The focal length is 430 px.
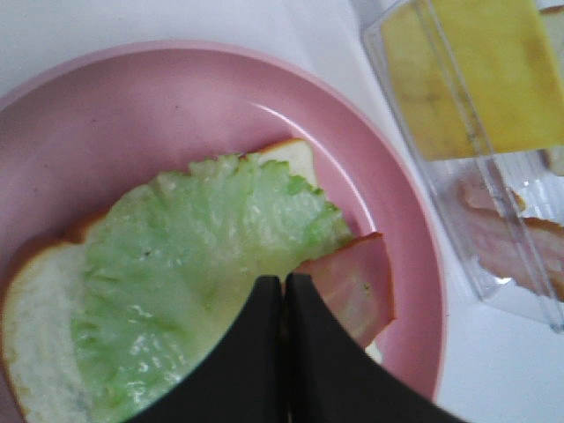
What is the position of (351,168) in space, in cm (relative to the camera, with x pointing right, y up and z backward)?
(3.4, 1.1, -21.0)

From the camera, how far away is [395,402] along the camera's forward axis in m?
0.063

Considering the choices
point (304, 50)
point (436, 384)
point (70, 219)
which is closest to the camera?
point (70, 219)

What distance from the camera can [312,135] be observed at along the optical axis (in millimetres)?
203

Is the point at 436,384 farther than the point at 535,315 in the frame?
No

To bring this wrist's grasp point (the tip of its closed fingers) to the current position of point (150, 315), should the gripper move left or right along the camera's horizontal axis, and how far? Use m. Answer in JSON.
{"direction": "left", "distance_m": 0.043}

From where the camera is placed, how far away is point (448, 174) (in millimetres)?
235

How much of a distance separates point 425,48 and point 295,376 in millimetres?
168

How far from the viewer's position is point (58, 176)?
15.9 cm

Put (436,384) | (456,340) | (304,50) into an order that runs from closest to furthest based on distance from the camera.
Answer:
(436,384) < (304,50) < (456,340)

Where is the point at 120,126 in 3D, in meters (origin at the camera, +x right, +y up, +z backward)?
(-0.063, 0.026, -0.171)

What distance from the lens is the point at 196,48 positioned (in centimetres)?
16.2

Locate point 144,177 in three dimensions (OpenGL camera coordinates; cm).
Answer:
(-5.5, 0.6, -17.6)

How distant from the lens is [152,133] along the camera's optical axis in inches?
7.01

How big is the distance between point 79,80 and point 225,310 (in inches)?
3.71

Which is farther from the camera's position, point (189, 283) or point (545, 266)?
point (545, 266)

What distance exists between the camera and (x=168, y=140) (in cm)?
18.1

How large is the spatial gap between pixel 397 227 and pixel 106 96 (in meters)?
0.143

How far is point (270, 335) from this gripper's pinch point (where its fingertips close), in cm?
3.4

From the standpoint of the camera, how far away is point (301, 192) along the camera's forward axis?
180mm

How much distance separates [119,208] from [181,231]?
2.2 centimetres

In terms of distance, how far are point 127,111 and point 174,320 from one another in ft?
0.269

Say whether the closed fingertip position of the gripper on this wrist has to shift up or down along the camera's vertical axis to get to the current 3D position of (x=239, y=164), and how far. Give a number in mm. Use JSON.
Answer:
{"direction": "up", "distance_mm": 43}

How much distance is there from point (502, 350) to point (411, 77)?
0.582 ft

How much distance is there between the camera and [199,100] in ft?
0.609

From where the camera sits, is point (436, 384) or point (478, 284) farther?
point (478, 284)

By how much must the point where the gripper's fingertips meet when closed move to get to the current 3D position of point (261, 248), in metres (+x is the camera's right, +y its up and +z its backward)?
(-0.007, 0.010, -0.048)
